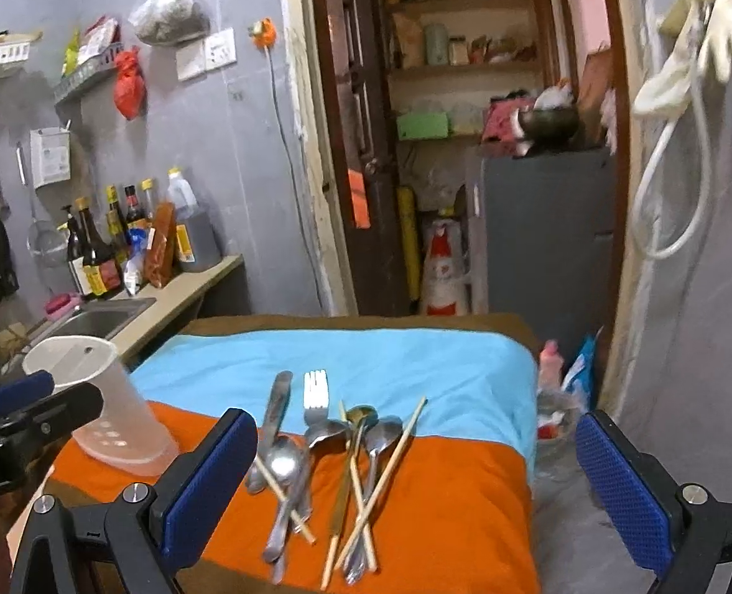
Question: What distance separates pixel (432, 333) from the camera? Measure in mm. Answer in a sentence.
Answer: The camera is separated from pixel (432, 333) by 437 mm.

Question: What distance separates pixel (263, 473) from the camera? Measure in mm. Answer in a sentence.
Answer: The camera is separated from pixel (263, 473) by 308 mm.

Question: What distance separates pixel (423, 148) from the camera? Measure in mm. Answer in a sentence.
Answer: The camera is separated from pixel (423, 148) by 1887 mm.

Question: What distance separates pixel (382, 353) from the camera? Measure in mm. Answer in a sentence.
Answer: The camera is separated from pixel (382, 353) by 427 mm.

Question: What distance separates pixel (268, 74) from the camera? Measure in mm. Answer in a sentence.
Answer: The camera is separated from pixel (268, 74) by 715 mm.

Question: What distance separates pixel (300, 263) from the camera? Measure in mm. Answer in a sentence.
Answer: The camera is separated from pixel (300, 263) by 906 mm.

